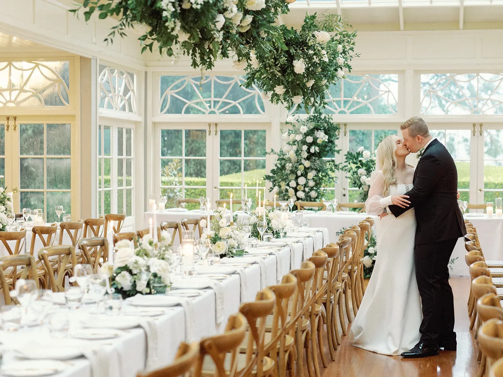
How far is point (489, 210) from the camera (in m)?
8.758
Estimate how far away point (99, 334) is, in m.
2.545
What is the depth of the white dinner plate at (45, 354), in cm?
229.5
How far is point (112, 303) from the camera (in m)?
2.873
